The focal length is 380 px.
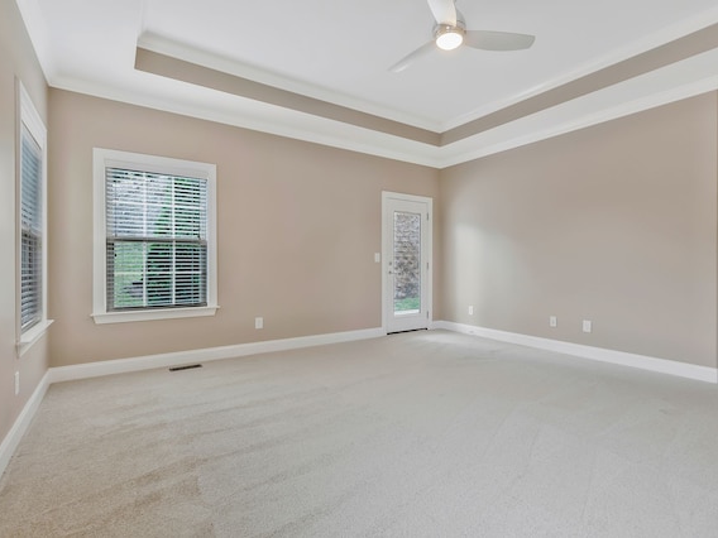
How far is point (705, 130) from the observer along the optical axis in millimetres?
3268

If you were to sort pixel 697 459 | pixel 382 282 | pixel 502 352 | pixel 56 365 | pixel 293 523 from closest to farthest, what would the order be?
pixel 293 523, pixel 697 459, pixel 56 365, pixel 502 352, pixel 382 282

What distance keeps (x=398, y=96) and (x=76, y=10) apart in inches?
114

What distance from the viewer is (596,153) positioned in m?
4.05

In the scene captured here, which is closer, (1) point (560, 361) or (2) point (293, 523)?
(2) point (293, 523)

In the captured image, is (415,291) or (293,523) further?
(415,291)

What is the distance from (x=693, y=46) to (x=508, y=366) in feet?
10.1

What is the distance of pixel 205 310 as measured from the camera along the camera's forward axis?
413cm

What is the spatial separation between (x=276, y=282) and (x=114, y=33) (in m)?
2.67

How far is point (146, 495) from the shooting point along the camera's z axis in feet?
5.95

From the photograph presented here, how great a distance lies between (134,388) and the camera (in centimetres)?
329

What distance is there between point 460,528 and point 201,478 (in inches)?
50.0

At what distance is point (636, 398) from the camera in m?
2.89

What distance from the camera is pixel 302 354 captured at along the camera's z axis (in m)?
4.41

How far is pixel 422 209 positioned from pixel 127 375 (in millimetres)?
4293

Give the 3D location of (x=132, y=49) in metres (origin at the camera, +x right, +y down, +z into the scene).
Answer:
(-1.73, -1.68, 3.02)

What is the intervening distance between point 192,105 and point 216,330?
7.72ft

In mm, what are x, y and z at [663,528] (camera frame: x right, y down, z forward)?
(1221, 1042, 1483)

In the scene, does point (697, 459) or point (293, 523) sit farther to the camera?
point (697, 459)

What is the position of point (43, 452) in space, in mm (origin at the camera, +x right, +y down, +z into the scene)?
(-1769, 1035, 2235)

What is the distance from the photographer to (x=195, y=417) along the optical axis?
270 centimetres

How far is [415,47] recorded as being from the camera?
3.33 meters

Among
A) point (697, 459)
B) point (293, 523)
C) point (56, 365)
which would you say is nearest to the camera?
point (293, 523)
